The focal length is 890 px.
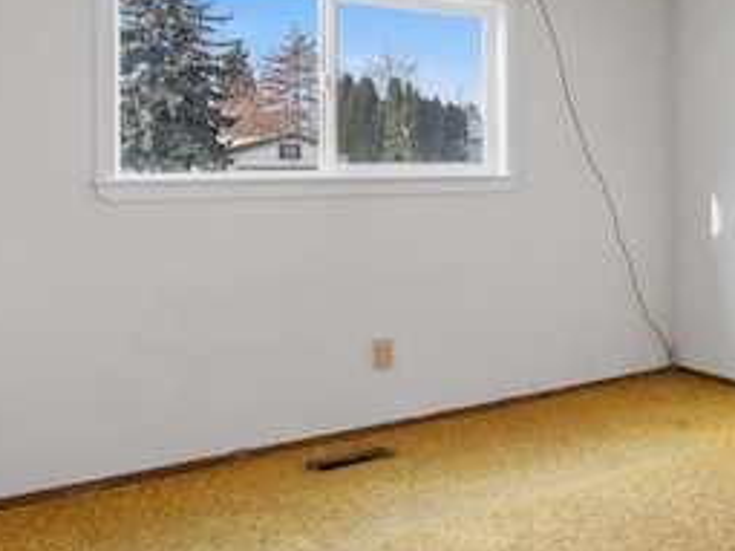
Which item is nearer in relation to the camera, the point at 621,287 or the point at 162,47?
the point at 162,47

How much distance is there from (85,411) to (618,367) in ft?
8.45

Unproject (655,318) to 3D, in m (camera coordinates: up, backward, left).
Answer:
(-0.24, -4.75, -1.59)

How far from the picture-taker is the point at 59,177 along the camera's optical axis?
11.1 ft

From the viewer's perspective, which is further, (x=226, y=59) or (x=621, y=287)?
(x=621, y=287)

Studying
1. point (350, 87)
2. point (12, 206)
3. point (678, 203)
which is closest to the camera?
point (12, 206)

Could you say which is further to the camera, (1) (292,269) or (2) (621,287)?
(2) (621,287)

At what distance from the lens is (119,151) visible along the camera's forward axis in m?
3.52

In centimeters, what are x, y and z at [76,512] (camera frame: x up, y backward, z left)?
(-76, -331, 93)

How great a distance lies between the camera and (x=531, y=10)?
4.18m

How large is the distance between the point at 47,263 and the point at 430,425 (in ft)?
5.58

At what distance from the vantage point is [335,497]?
10.8ft

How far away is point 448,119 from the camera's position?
4.21 m

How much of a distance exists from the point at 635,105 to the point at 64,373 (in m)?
2.97

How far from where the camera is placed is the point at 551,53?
4.25 meters

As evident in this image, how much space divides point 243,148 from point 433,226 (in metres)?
0.92

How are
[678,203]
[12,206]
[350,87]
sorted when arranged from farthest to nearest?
[678,203] > [350,87] > [12,206]

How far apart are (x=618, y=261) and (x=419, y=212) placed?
4.05 ft

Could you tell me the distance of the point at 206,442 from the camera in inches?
146

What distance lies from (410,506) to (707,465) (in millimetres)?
1146

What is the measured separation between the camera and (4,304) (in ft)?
11.0

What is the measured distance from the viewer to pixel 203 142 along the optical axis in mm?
3688

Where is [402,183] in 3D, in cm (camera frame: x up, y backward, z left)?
(42, -397, -17)
